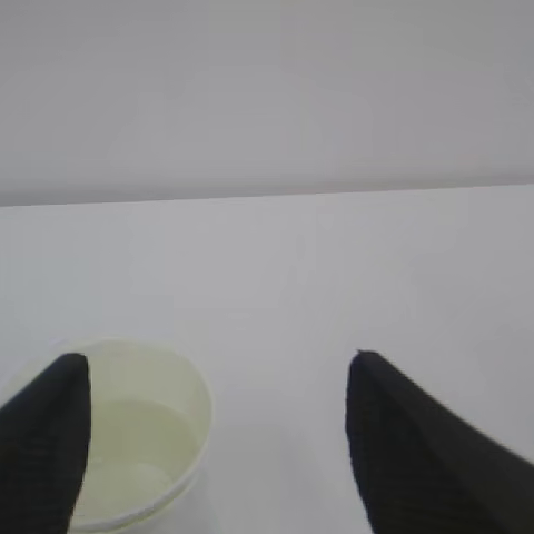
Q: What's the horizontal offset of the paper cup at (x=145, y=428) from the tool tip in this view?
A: 0.029 metres to the left
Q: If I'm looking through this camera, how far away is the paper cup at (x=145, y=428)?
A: ~0.224 metres
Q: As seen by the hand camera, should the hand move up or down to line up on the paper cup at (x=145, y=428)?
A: down
